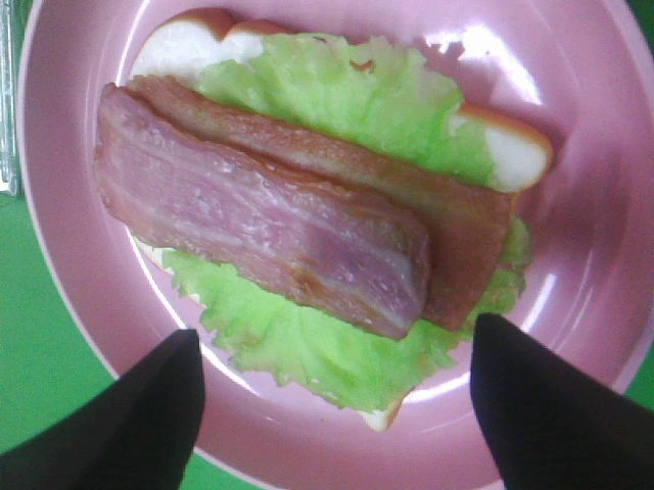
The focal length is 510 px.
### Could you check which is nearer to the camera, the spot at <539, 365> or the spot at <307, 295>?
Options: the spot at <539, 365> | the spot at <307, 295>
the spot at <539, 365>

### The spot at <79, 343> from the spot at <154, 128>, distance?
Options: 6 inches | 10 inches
6 inches

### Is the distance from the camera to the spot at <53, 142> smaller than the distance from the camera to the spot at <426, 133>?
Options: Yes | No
No

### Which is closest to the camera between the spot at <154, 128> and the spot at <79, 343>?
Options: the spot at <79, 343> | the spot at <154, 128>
the spot at <154, 128>

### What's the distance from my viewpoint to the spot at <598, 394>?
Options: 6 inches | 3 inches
3 inches

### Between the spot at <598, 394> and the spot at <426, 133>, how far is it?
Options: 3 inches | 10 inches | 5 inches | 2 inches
3 inches

